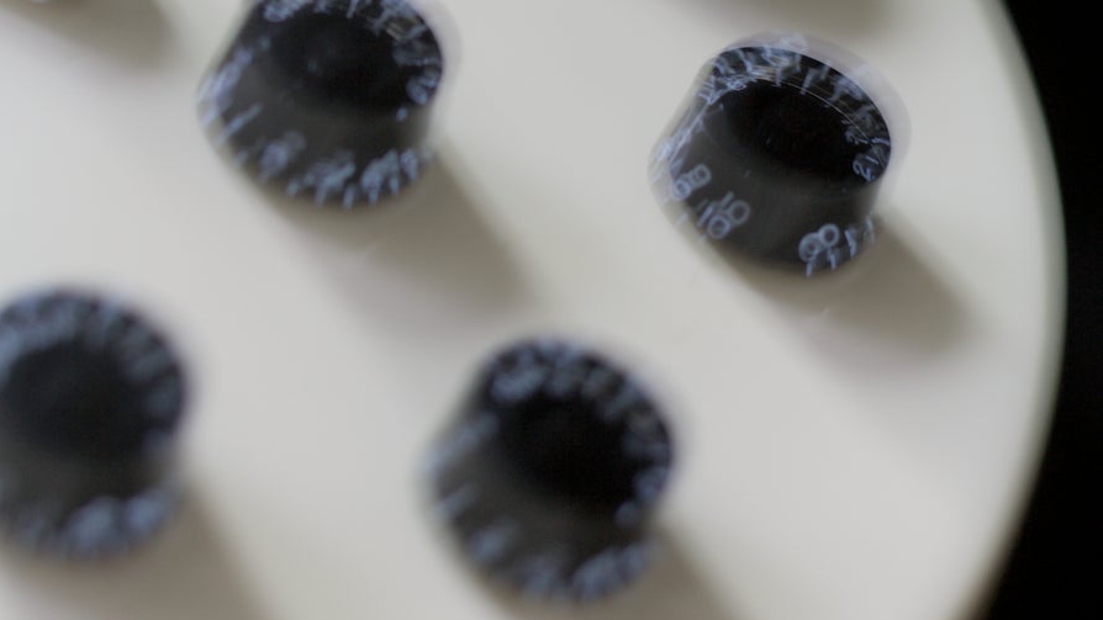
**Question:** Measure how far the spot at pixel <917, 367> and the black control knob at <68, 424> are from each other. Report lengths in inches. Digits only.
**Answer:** 3.8

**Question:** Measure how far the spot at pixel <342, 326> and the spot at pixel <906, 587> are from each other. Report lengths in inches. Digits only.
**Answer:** 2.5

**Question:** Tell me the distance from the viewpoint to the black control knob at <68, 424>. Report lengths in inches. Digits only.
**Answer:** 13.3

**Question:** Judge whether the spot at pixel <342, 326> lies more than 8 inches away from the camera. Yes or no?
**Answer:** Yes.

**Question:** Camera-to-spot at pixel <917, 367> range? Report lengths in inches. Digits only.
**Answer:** 14.7

